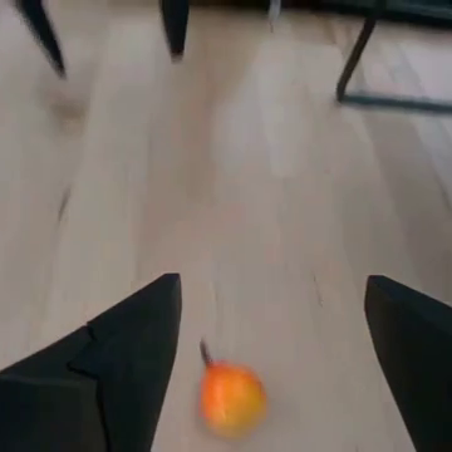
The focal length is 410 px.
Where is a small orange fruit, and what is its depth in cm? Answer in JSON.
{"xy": [231, 396], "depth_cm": 19.2}
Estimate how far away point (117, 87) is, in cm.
33.5
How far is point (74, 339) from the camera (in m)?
0.07
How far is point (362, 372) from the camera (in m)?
0.24
